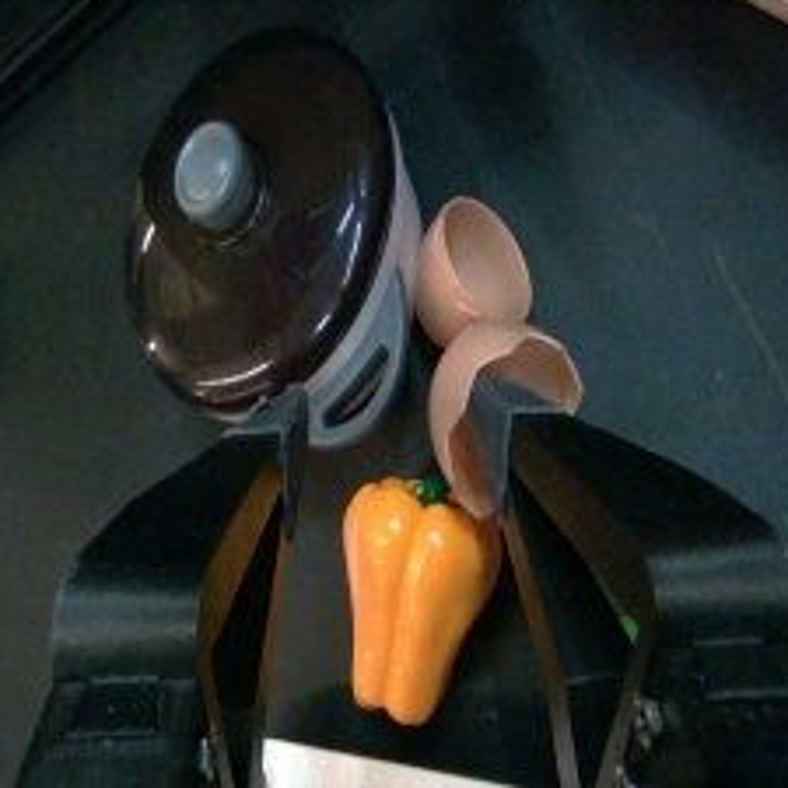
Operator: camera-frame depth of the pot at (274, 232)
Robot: about 18.4 cm
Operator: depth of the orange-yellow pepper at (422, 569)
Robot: about 17.1 cm
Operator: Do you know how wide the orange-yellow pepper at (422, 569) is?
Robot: about 4.3 cm
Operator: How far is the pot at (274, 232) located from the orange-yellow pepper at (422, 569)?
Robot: about 9.4 cm
